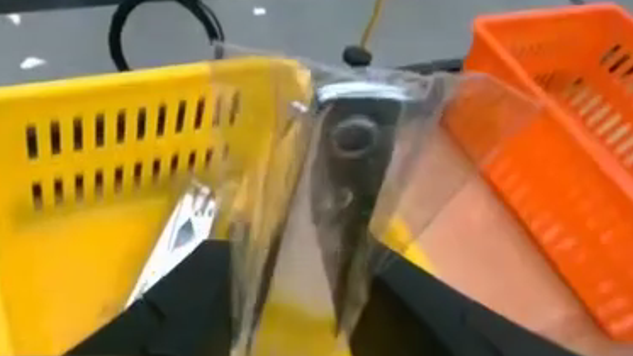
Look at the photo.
the surface at x=192, y=289 or the surface at x=464, y=258 nearer to camera
The closer one is the surface at x=192, y=289.
Depth of the surface at x=179, y=353 from the viewer?
It's 6.0 centimeters away.
Which of the surface at x=548, y=161 and the surface at x=53, y=141 is at the greater distance from the camera?
It's the surface at x=548, y=161.
How much farther from the viewer is the surface at x=577, y=97 than the surface at x=442, y=148?
25.0 centimeters more distance.
